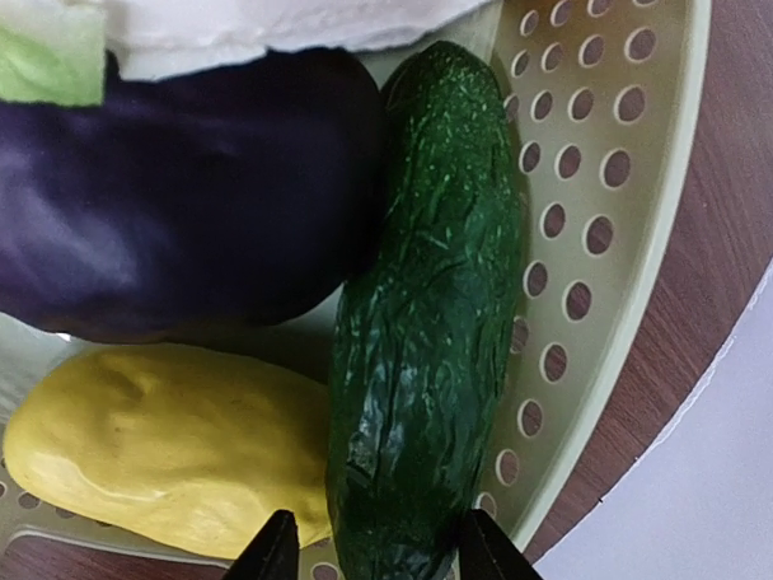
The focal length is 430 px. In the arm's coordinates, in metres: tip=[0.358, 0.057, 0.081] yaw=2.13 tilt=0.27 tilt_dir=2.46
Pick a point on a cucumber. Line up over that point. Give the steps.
Cucumber: at (424, 327)
Going straight down, the gripper lands at: (379, 533)
Gap right in the image ≈ 0.011 m
Gap up in the image ≈ 0.051 m
Image right, in the arm's axes = (cos(yaw), sin(yaw)) = (cos(2.13), sin(2.13)) = (-0.531, 0.848)
Image up, in the arm's axes = (-sin(yaw), cos(yaw)) = (-0.848, -0.531)
Move = gap right × image right + gap up × image up = 0.011 × (-0.531, 0.848) + 0.051 × (-0.848, -0.531) = (-0.049, -0.018) m
Target = tip + move = (0.358, 0.057) + (-0.049, -0.018) = (0.309, 0.039) m
Distance to move = √((-0.049)² + (-0.018)²) = 0.052 m
Lined up already (within 0.02 m)? 0.052 ≥ 0.02, so no
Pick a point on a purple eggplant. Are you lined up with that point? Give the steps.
Purple eggplant: at (211, 196)
Going straight down, the gripper lands at: (379, 533)
Gap right in the image ≈ -0.024 m
Gap up in the image ≈ 0.078 m
Image right, in the arm's axes = (cos(yaw), sin(yaw)) = (cos(2.13), sin(2.13)) = (-0.531, 0.848)
Image up, in the arm's axes = (-sin(yaw), cos(yaw)) = (-0.848, -0.531)
Move = gap right × image right + gap up × image up = -0.024 × (-0.531, 0.848) + 0.078 × (-0.848, -0.531) = (-0.053, -0.062) m
Target = tip + move = (0.358, 0.057) + (-0.053, -0.062) = (0.305, -0.005) m
Distance to move = √((-0.053)² + (-0.062)²) = 0.082 m
Lined up (within 0.02 m)? 0.082 ≥ 0.02, so no
